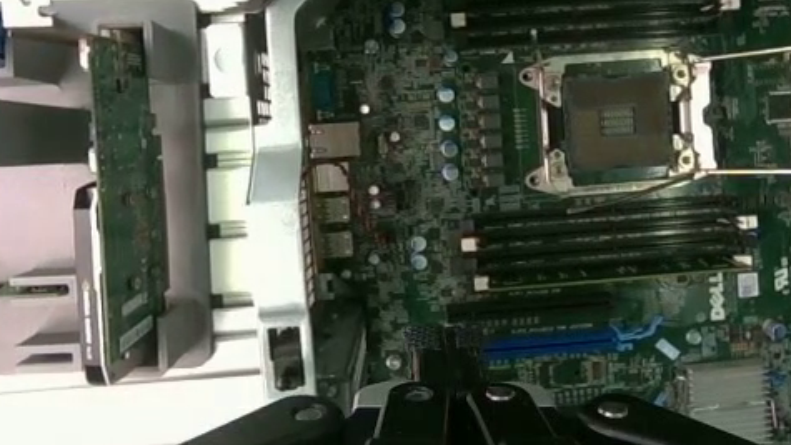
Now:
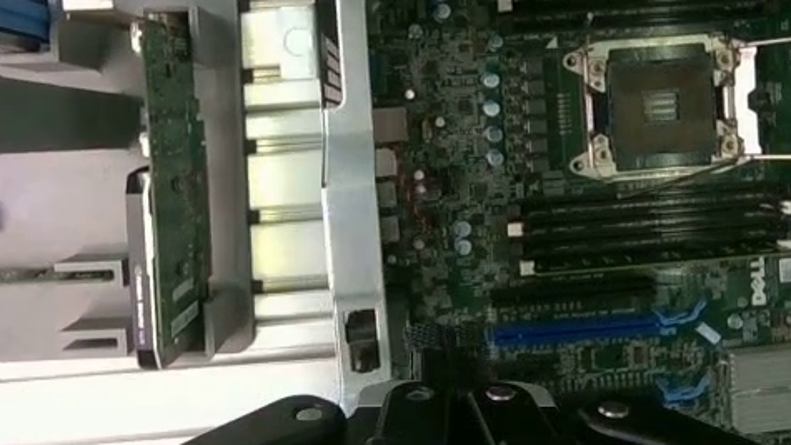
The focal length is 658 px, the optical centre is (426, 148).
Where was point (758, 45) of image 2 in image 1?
[713, 60]
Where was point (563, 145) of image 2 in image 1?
[519, 160]
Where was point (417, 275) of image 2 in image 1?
[373, 290]
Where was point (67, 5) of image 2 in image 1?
[6, 23]
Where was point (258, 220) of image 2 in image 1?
[219, 235]
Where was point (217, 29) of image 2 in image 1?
[174, 44]
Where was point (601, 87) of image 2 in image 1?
[557, 102]
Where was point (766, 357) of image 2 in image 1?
[726, 373]
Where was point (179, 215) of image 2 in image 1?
[130, 230]
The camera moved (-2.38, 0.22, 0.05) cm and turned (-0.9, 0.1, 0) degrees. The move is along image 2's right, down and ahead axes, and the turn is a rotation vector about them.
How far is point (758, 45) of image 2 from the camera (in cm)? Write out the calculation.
In image 1: (713, 60)
Lens distortion: small
With the camera's turn undone = (713, 60) rotated by (0.9, -0.1, 0) degrees = (712, 50)
Shift in x = 712 - 758 = -46 px
Pixels from centre = 712 - 426 = 286 px
Depth = (focal length * move right - pixels from centre * move ahead) / shift = (658 * (-2.38) - 286 * 0.05) / (-46) = (-1566.04 - 14.3) / (-46) = -1580.34 / (-46) = 34.4 cm
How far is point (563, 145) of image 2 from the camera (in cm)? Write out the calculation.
In image 1: (519, 160)
Lens distortion: small
With the camera's turn undone = (519, 160) rotated by (0.9, -0.1, 0) degrees = (518, 150)
Shift in x = 518 - 563 = -45 px
Pixels from centre = 518 - 426 = 92 px
Depth = (focal length * move right - pixels from centre * move ahead) / shift = (658 * (-2.38) - 92 * 0.05) / (-45) = (-1566.04 - 4.6) / (-45) = -1570.64 / (-45) = 34.9 cm
